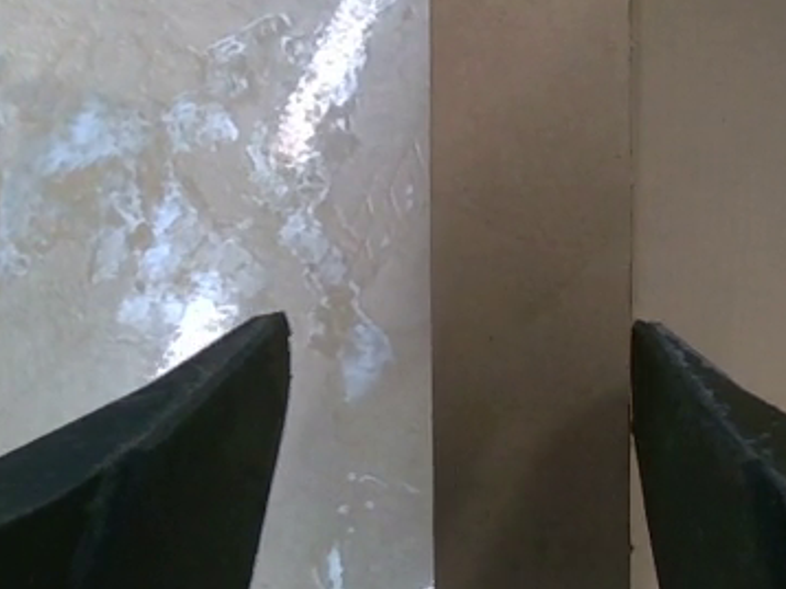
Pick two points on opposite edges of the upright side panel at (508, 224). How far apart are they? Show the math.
Physical size ~ 2.8 cm
Opposite edges: (433, 224), (629, 224)
Size in pixels = 629 - 433 = 196 px
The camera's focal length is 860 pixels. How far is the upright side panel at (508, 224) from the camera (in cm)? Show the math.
Depth = focal length * physical size / size in pixels = 860 * 2.8 / 196 = 12.3 cm
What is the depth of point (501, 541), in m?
0.126
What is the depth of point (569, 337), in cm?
12.2
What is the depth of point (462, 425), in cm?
12.7
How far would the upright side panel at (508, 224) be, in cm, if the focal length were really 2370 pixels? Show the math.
Depth = focal length * physical size / size in pixels = 2370 * 2.8 / 196 = 33.9 cm
